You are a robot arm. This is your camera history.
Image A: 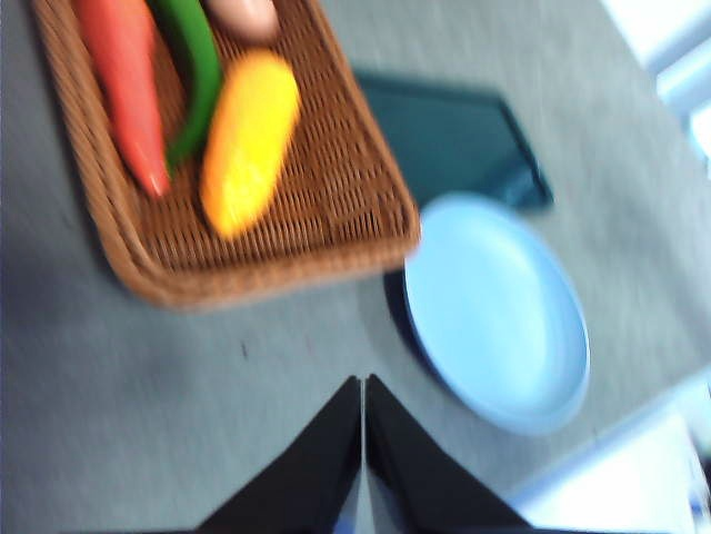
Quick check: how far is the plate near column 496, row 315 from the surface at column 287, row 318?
201mm
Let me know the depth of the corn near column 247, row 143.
306mm
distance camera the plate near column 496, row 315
446mm
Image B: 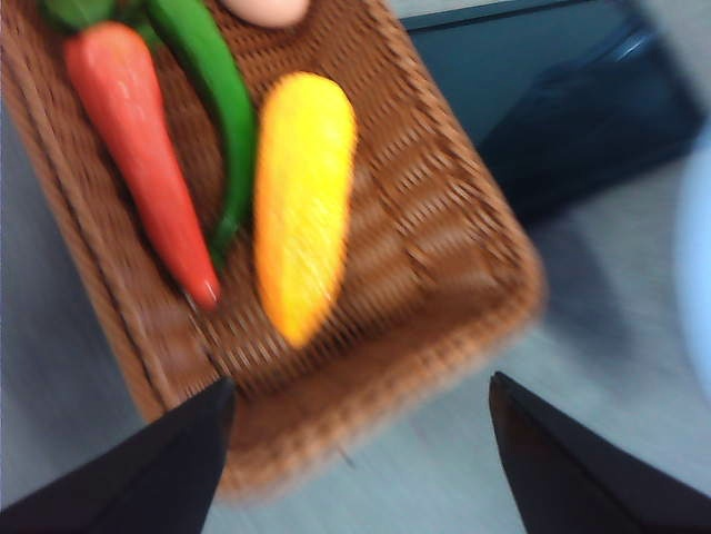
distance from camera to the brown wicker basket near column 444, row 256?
290mm
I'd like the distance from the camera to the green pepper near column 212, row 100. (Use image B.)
274mm
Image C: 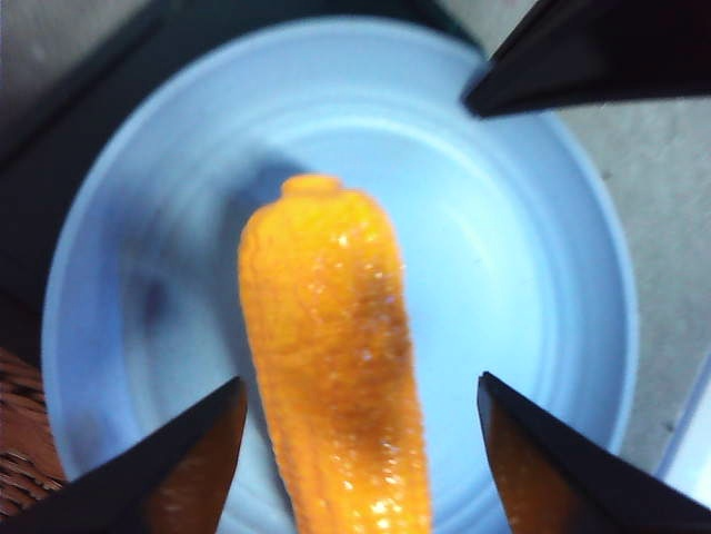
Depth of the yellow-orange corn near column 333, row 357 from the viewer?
152mm
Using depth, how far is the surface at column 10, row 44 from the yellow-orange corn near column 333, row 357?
232mm
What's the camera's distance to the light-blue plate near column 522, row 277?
274mm
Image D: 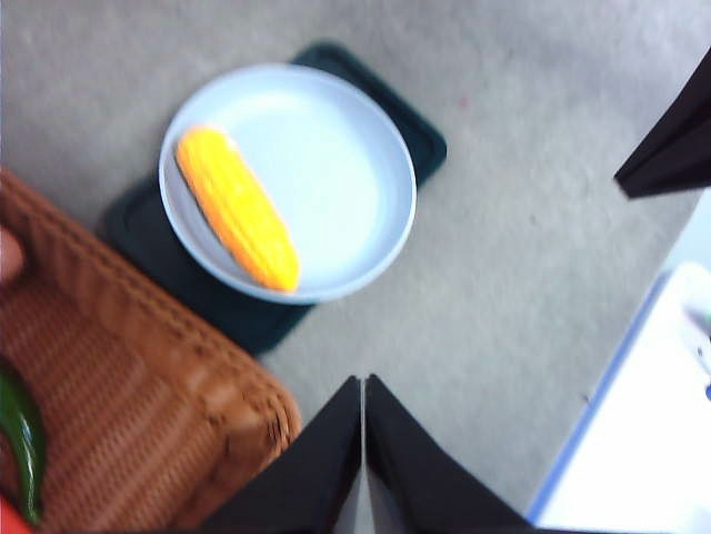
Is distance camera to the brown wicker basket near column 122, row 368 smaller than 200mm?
no
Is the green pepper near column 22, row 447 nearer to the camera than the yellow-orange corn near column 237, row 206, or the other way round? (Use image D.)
the green pepper
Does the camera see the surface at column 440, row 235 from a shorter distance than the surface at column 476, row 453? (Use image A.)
no
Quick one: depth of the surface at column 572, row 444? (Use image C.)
87mm
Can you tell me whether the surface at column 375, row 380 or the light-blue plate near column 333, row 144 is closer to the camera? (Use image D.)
the surface at column 375, row 380
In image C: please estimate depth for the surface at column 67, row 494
75mm
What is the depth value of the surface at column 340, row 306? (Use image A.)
362mm
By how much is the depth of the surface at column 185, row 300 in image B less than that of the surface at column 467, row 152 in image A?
264mm
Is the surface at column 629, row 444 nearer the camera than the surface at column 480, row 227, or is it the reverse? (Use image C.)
the surface at column 480, row 227
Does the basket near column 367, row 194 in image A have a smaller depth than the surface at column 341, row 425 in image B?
no
